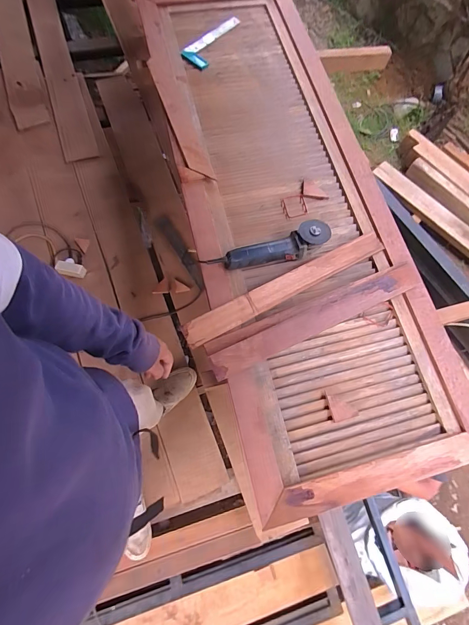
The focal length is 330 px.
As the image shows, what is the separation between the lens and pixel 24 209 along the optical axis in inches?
63.19

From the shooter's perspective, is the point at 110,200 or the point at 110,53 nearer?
the point at 110,200

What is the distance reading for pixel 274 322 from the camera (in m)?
0.836

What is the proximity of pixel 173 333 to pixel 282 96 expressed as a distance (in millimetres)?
961

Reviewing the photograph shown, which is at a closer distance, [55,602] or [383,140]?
[55,602]

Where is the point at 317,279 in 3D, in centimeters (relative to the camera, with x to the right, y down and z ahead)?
(23.0, -9.1, 89.0)

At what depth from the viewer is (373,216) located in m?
0.947

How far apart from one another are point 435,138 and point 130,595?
3.057 m

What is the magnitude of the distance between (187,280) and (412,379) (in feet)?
3.070

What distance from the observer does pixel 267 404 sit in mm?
805

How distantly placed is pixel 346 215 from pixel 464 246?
1.590 metres

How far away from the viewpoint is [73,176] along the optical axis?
1536 millimetres

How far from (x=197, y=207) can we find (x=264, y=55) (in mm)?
675

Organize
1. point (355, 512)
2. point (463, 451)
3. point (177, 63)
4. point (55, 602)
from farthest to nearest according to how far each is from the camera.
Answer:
point (355, 512)
point (177, 63)
point (463, 451)
point (55, 602)

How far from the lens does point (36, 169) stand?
1592 millimetres

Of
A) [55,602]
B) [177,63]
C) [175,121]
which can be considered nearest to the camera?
[55,602]

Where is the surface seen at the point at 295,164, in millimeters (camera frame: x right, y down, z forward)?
(199, -476, 1029)

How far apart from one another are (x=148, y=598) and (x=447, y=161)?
2.829 metres

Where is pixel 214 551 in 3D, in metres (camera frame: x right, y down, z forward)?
(-0.069, 0.864, 1.230)

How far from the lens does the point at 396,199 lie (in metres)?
2.244

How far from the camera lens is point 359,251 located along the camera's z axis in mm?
913

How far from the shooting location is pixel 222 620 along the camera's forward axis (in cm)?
128.8

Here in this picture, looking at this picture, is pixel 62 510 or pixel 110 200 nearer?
pixel 62 510
